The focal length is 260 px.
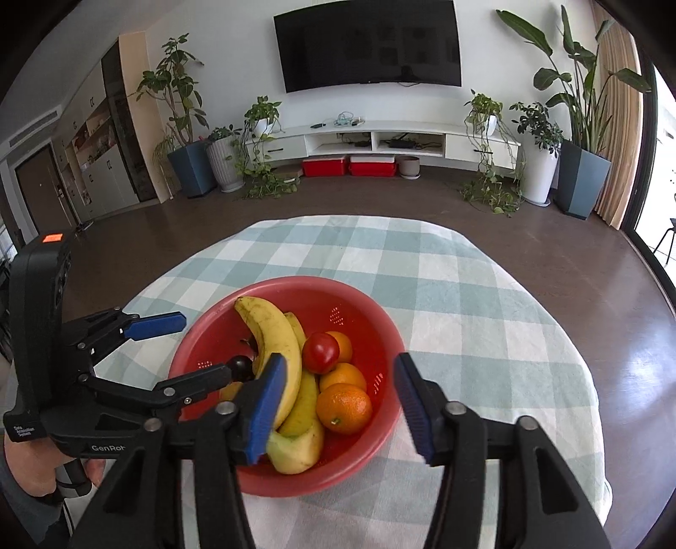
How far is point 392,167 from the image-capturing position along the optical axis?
1746 mm

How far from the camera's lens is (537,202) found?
1.391m

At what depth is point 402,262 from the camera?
0.341 meters

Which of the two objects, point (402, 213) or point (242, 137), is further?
point (242, 137)

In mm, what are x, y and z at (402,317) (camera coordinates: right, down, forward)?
(69, 26, 273)

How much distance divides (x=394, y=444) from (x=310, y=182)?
2.012 metres

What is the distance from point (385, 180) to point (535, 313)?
174.2 centimetres

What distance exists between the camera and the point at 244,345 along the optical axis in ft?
0.820

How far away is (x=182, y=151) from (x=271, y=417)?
2.532 m

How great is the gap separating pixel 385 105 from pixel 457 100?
56.3 centimetres

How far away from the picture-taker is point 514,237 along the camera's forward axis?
116.3cm

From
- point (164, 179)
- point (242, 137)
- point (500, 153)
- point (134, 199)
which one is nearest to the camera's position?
point (500, 153)

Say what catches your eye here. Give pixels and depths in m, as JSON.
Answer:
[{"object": "blue-and-white checked cloth", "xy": [485, 296], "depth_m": 0.280}, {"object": "long banana", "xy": [275, 342], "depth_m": 0.187}, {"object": "tomato", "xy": [320, 352], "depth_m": 0.190}, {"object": "red bowl", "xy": [392, 338], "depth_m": 0.191}]

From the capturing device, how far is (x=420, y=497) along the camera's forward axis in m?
0.144

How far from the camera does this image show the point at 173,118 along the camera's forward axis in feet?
5.352

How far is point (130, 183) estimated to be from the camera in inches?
89.31

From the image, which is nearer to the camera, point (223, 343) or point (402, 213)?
point (223, 343)

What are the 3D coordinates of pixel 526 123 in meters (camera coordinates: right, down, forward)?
(1.269, -1.148, 1.118)
